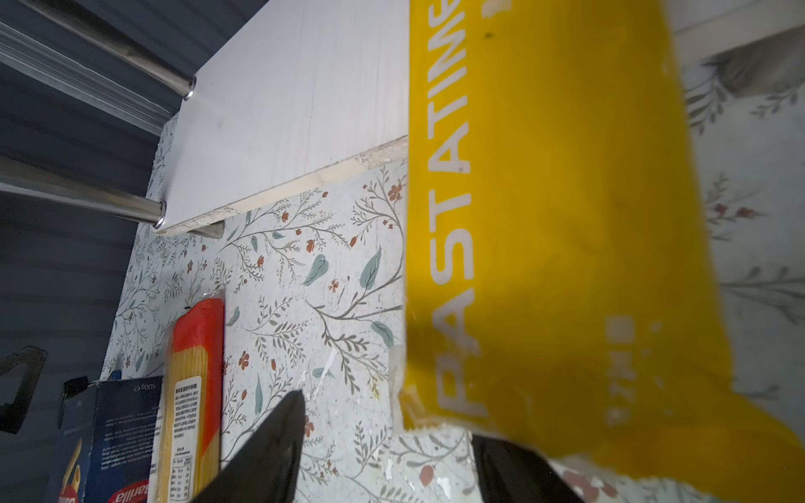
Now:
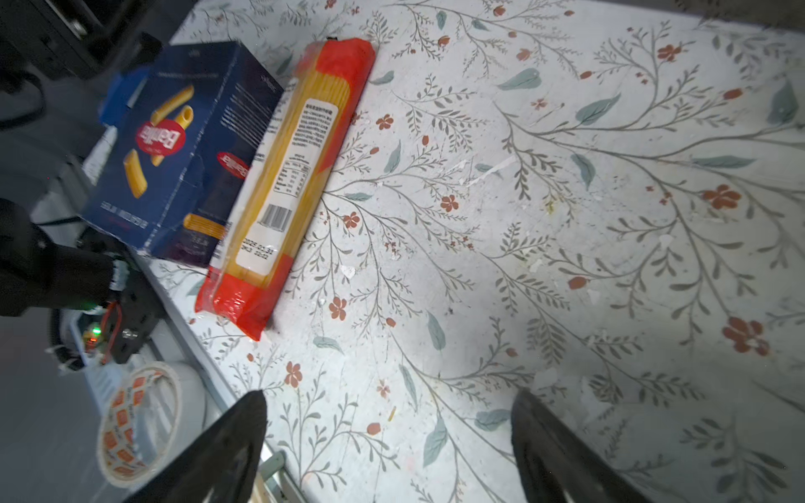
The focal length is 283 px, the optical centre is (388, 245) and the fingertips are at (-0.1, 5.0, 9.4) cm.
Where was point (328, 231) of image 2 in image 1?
out of view
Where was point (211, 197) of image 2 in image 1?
out of view
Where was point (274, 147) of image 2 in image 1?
[162, 450]
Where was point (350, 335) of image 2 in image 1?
out of view
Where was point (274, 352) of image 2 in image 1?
out of view
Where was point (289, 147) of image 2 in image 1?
[173, 443]
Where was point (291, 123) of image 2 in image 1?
[169, 416]
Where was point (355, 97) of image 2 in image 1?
[217, 349]
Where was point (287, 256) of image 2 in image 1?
out of view
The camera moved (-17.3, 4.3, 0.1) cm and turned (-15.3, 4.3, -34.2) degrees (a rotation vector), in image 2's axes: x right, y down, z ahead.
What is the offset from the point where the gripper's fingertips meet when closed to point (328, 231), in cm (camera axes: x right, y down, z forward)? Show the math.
Same point in image 1: out of view, so can't triangulate
Estimated depth ≈ 26.1 cm
Right of the camera = (x - centre x) * depth / focal length = (328 - 388) * 26.1 / 283 = -5.5 cm
Down from the camera = (y - centre y) * depth / focal length = (231 - 245) * 26.1 / 283 = -1.3 cm
From the fingertips = (right, down, depth) - fingertips = (-5.5, -1.3, 26.1) - (-0.1, 5.0, 9.4) = (-5.4, -6.3, 16.7) cm
Between the fingers? no
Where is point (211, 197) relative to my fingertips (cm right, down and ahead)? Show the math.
Same point in image 1: out of view, so can't triangulate
Estimated depth ≈ 25.7 cm
Right of the camera ≈ -16.0 cm
Down from the camera ≈ -4.1 cm
From the fingertips = (right, down, depth) - fingertips = (-16.0, -4.1, 25.7) - (-0.1, 5.0, 9.4) = (-15.9, -9.1, 16.3) cm
Between the fingers? no
